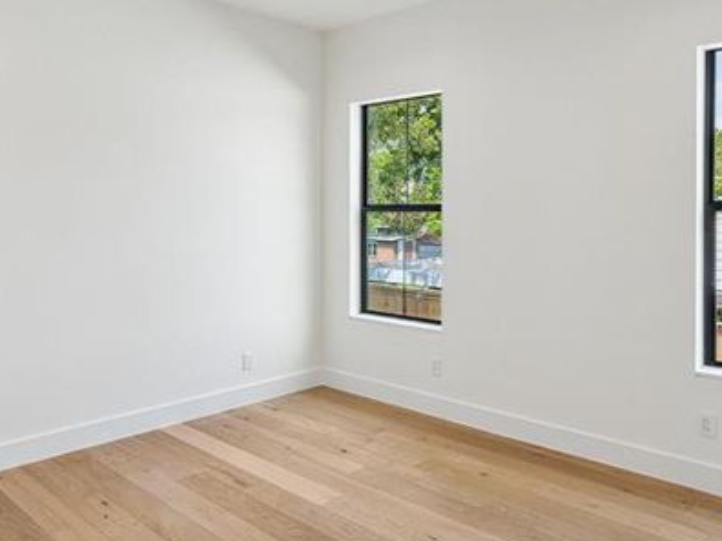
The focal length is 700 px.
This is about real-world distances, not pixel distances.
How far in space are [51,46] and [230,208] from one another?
155cm

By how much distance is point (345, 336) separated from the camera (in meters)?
5.26

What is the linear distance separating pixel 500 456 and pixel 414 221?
66.5 inches

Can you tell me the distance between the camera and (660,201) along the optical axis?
371 cm

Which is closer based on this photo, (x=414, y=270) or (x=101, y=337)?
(x=101, y=337)

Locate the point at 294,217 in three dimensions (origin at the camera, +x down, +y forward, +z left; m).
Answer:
(-0.40, 5.10, 0.51)

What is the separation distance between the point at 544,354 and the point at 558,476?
2.28 feet

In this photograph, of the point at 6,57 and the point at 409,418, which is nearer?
the point at 6,57

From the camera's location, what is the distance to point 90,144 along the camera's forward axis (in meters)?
3.77

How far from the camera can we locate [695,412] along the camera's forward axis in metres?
3.67

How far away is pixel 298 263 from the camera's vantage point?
517 cm

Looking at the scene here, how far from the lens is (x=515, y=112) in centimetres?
423

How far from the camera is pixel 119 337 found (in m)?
4.00

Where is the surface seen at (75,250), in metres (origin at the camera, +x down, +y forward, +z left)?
(-0.12, 3.76, 1.61)

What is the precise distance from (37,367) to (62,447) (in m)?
0.48

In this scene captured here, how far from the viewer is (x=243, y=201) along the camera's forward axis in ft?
15.4

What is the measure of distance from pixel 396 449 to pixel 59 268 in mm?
2144

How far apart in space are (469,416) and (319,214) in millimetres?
1844

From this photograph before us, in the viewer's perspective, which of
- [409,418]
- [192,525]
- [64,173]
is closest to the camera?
[192,525]

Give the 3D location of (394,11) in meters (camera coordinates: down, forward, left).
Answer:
(-1.79, 4.74, -0.21)

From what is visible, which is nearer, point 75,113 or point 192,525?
point 192,525

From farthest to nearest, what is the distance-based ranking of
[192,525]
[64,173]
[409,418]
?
1. [409,418]
2. [64,173]
3. [192,525]

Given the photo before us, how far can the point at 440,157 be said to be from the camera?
4.72 metres
